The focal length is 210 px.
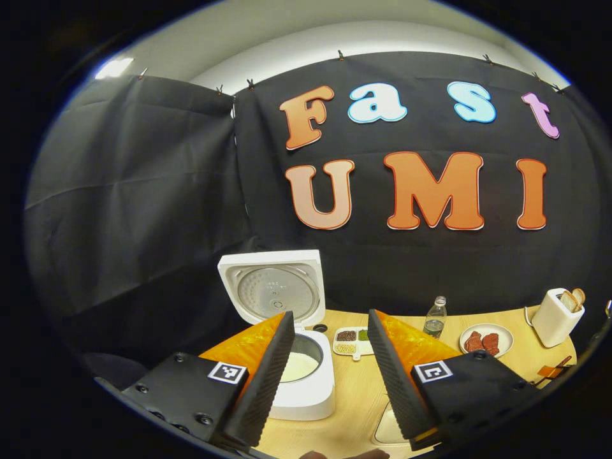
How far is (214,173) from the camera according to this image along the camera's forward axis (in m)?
0.93

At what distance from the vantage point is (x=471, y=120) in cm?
45.1

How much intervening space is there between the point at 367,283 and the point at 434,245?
0.34m

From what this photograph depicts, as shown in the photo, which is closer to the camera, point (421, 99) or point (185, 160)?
point (421, 99)

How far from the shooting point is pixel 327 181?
82.7 cm

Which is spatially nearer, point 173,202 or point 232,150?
point 173,202

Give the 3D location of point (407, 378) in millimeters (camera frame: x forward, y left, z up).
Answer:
(58, -42, -75)

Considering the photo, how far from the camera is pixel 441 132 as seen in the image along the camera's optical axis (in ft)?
1.74

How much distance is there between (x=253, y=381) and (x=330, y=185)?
82.0 cm

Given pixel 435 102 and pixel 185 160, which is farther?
pixel 185 160

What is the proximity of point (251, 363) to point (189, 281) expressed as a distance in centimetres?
82.8

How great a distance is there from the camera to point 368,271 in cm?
80.0

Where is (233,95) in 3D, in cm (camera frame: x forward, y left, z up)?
(104.8, 53.3, 104.0)

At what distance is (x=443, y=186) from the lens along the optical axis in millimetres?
574

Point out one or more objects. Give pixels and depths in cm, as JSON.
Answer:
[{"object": "white rice cooker", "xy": [307, 382], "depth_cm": 29.3}]

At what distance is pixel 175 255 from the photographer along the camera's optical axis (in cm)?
69.4

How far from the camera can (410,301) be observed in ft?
2.34

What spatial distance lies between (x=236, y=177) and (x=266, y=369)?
1.14 m
